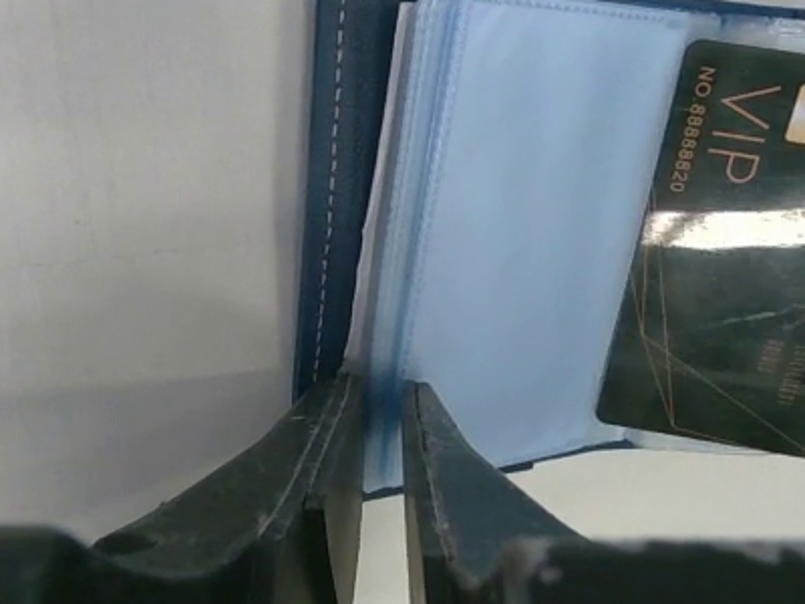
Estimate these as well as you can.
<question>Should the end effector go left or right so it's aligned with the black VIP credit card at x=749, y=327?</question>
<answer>In the photo, the black VIP credit card at x=749, y=327 is found to the right of the gripper.</answer>
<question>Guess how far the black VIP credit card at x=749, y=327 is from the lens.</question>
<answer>The camera's distance to the black VIP credit card at x=749, y=327 comes out to 168 mm.</answer>
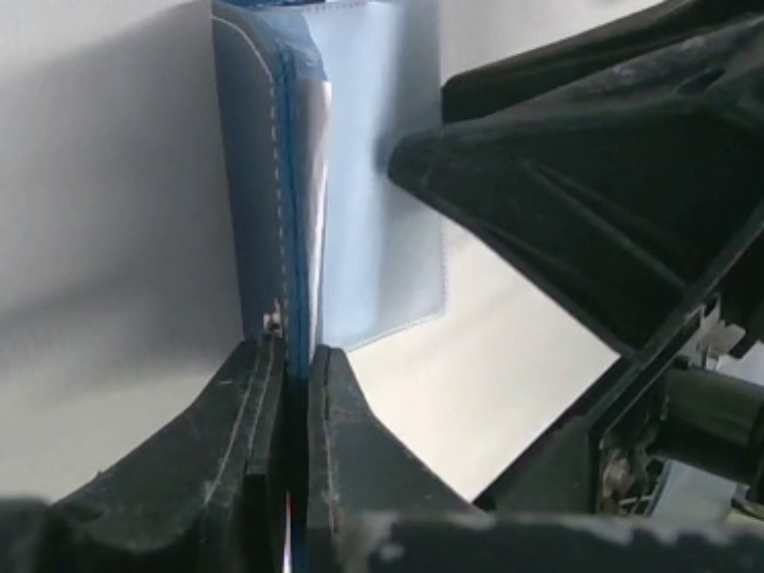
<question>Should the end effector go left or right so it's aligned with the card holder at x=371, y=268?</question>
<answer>In the photo, the card holder at x=371, y=268 is found to the right of the gripper.</answer>
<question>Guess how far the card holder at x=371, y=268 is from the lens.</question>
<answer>The camera's distance to the card holder at x=371, y=268 comes out to 231 mm.</answer>
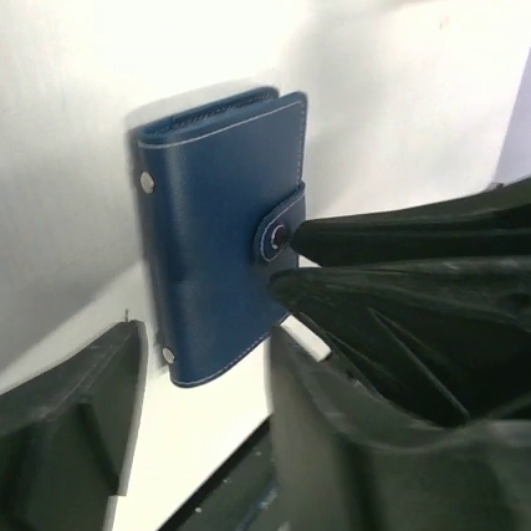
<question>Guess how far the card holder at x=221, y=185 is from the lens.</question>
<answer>The camera's distance to the card holder at x=221, y=185 comes out to 169 mm.</answer>
